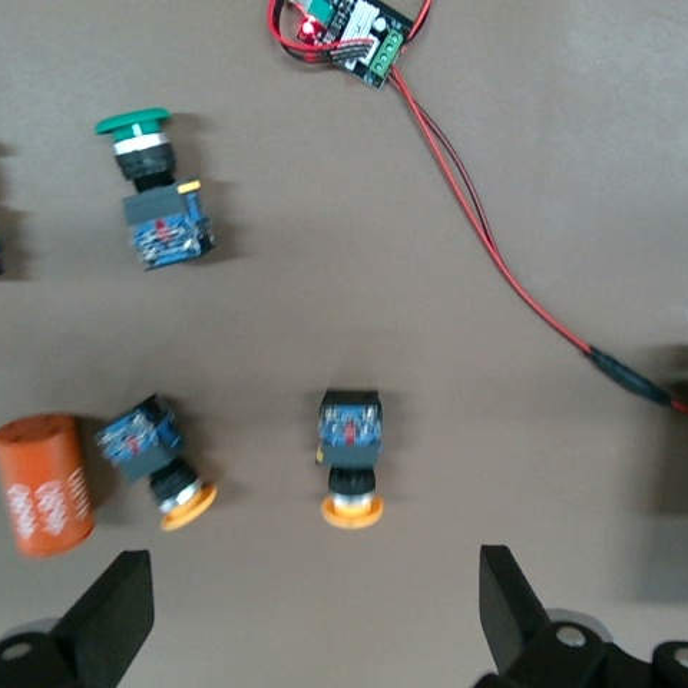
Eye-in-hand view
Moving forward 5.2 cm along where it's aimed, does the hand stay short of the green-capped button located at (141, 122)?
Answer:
yes
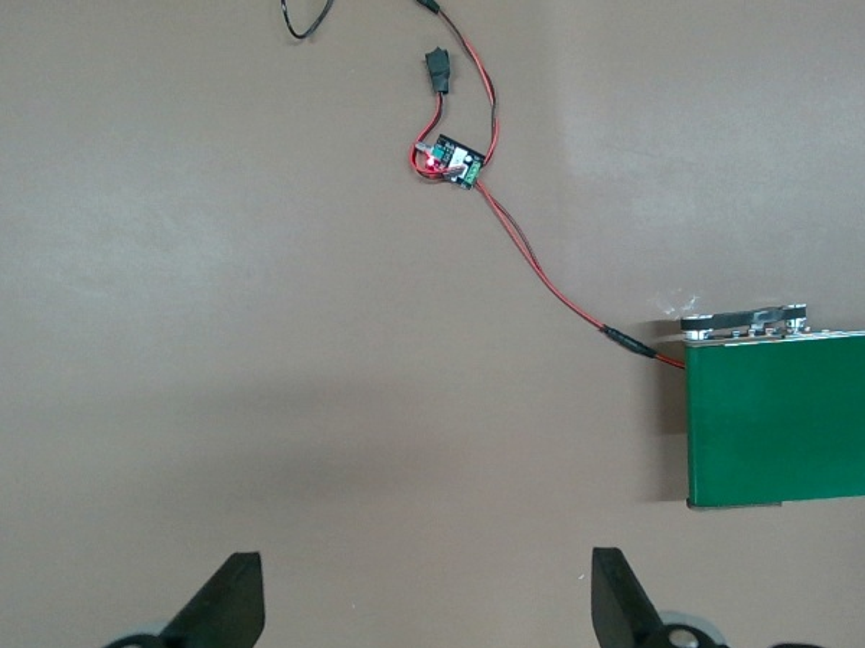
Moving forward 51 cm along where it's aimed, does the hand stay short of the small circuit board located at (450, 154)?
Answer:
no
